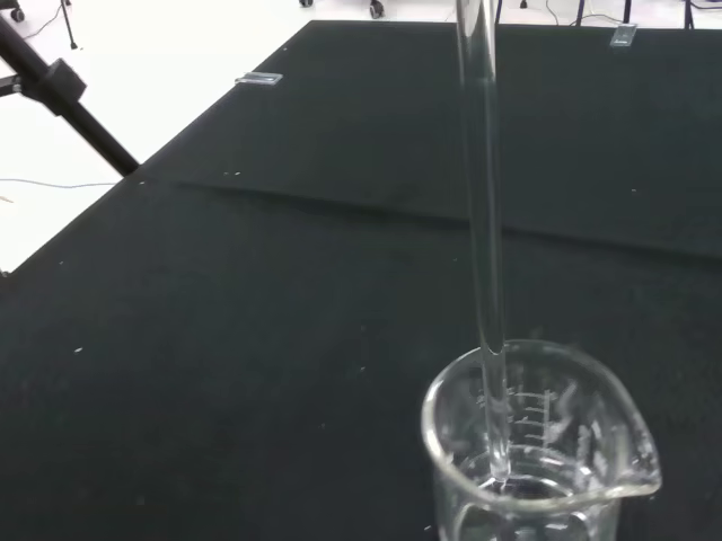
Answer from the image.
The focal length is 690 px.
I want to know how far pixel (510, 184) is from pixel (158, 207). Report lengths in cm.
26.5
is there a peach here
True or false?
False
Measure how far pixel (472, 422) and pixel (5, 384) are from each other. Report lengths in cm.
29.0
how far away is the rod near (484, 215) from the camera in this shot
Report lengths in cm.
46.5
